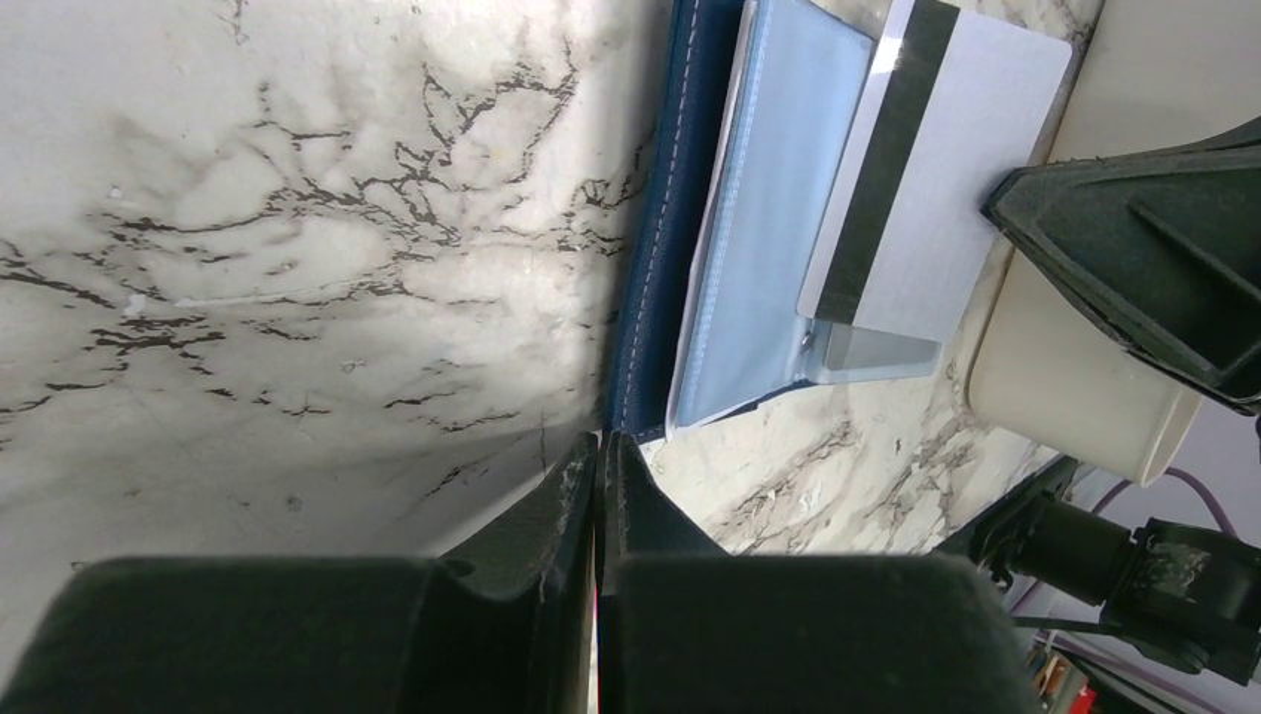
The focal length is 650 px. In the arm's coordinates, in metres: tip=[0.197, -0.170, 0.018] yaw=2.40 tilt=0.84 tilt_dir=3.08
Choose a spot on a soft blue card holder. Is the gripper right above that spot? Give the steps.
Soft blue card holder: at (750, 345)
Going straight down, the gripper lands at: (583, 432)
Offset right in the picture ≈ 0.045 m
Offset up in the picture ≈ 0.015 m
Picture right, in the arm's axes = (cos(yaw), sin(yaw)) = (cos(2.40), sin(2.40)) = (-0.737, 0.675)
Picture up, in the arm's axes = (-sin(yaw), cos(yaw)) = (-0.675, -0.737)
Move = offset right × picture right + offset up × picture up = 0.045 × (-0.737, 0.675) + 0.015 × (-0.675, -0.737) = (-0.043, 0.019) m
Target = tip + move = (0.197, -0.170) + (-0.043, 0.019) = (0.154, -0.151) m
Distance to move = √((-0.043)² + 0.019²) = 0.047 m
Lined up (within 0.02 m)? 0.047 ≥ 0.02, so no
